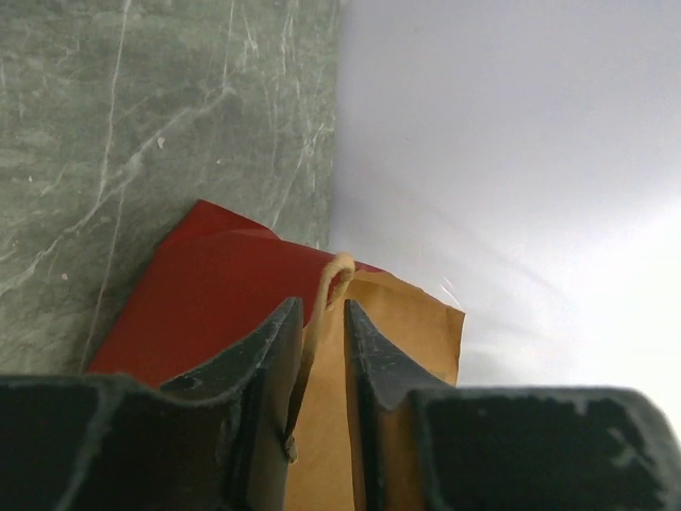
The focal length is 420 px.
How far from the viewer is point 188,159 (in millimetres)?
406

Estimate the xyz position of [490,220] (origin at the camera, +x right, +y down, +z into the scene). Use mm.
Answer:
(229, -57, 631)

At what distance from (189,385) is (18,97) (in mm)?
294

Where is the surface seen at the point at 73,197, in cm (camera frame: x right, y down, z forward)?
(-20.0, -4.6, 31.1)

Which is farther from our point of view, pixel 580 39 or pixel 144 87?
pixel 580 39

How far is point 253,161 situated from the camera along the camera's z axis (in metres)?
0.495

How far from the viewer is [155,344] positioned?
289 millimetres

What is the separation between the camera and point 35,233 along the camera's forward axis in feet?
0.954

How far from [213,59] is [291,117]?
150 millimetres

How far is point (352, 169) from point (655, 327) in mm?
502

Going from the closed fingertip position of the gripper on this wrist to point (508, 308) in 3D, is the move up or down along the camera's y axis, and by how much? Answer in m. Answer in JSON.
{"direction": "down", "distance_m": 0.059}

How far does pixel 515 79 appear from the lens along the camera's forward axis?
0.579 metres

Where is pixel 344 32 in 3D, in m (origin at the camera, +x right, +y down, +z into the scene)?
(0.008, -0.365, 0.668)

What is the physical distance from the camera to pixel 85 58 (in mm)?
303

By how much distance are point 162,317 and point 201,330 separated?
46mm

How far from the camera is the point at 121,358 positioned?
0.302 m

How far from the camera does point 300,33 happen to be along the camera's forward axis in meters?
0.541

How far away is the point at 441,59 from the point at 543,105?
16.3 centimetres

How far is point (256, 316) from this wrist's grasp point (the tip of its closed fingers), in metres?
0.117

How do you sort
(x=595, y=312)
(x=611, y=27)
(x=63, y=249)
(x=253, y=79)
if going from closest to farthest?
1. (x=63, y=249)
2. (x=253, y=79)
3. (x=611, y=27)
4. (x=595, y=312)

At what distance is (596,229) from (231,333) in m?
0.533

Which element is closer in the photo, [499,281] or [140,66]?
[140,66]

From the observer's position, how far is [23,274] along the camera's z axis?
288 mm

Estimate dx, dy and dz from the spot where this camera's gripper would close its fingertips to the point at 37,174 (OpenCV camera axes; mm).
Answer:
(-211, -77, 137)

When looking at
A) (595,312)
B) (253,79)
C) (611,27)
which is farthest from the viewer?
(595,312)

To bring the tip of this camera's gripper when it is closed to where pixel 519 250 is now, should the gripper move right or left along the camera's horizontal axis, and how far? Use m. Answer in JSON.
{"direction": "right", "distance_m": 0.269}

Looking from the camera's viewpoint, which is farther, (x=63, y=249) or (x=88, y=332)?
(x=88, y=332)
